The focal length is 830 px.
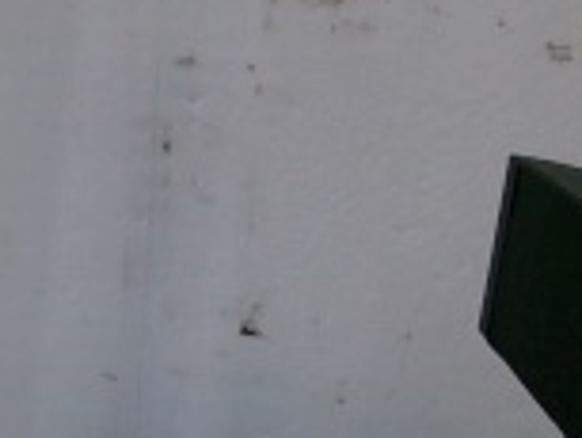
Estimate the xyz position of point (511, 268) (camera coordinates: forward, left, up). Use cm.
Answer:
(11.7, -2.8, -0.6)

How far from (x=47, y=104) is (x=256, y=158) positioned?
8.1 cm

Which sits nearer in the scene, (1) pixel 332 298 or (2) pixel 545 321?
(2) pixel 545 321

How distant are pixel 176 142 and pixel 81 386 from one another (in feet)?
0.343

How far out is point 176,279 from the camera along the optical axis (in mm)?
314

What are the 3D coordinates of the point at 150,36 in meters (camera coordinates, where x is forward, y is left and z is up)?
(0.297, 0.051, 0.067)

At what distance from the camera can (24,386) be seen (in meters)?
0.321

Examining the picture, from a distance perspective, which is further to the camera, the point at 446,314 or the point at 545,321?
the point at 446,314

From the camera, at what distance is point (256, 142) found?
0.305 metres

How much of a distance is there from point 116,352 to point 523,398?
14.9 centimetres

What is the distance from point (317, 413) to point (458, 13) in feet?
0.503

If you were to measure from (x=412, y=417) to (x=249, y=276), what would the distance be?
8.0 centimetres

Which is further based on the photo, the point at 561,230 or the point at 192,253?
the point at 192,253

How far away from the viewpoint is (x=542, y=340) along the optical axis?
10.6cm

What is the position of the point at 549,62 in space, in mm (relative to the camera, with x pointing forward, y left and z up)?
(303, -85, 53)

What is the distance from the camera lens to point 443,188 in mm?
310

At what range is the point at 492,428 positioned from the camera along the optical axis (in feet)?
1.074

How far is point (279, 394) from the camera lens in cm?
32.4

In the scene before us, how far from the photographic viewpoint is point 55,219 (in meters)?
0.309

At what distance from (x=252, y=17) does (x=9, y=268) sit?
13.4 centimetres

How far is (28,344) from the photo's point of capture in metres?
0.318
